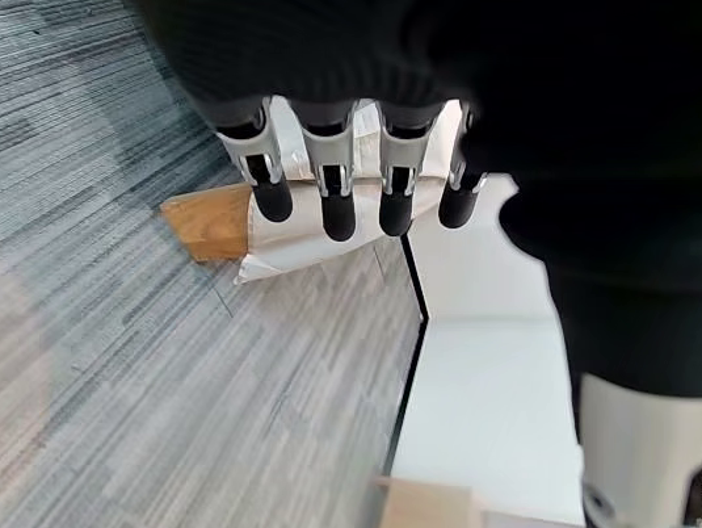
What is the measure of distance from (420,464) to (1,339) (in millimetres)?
1546

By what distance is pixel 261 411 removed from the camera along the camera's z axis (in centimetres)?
103.0

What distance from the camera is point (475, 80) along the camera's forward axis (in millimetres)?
63

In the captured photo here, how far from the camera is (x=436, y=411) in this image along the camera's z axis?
1865 mm

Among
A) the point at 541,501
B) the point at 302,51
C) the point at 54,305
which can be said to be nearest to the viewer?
the point at 302,51

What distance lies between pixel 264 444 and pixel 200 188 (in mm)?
641

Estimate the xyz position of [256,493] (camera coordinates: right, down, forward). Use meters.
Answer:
(-0.232, 0.564, 0.978)

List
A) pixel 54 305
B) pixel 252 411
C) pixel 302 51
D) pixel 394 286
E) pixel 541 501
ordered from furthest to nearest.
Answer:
pixel 394 286 > pixel 541 501 > pixel 252 411 > pixel 54 305 > pixel 302 51

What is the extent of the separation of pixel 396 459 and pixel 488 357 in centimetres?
68.7

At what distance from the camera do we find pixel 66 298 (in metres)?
0.661

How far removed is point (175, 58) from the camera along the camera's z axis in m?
0.083

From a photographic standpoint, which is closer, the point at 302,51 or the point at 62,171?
the point at 302,51

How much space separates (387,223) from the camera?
0.637ft

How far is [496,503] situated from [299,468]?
2.776ft

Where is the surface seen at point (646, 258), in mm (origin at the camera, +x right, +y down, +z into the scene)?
(45, -1, 62)

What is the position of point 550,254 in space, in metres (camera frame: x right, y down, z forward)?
(0.036, -0.002, 0.074)

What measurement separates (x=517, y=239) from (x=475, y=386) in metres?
2.007

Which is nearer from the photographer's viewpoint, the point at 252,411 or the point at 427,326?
the point at 252,411

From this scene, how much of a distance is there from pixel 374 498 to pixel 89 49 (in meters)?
1.611

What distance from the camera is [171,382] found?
2.657 feet

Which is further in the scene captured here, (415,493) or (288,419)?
(415,493)

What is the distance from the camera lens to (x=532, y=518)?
1440 millimetres

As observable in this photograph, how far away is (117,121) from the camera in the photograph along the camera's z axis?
2.576 feet
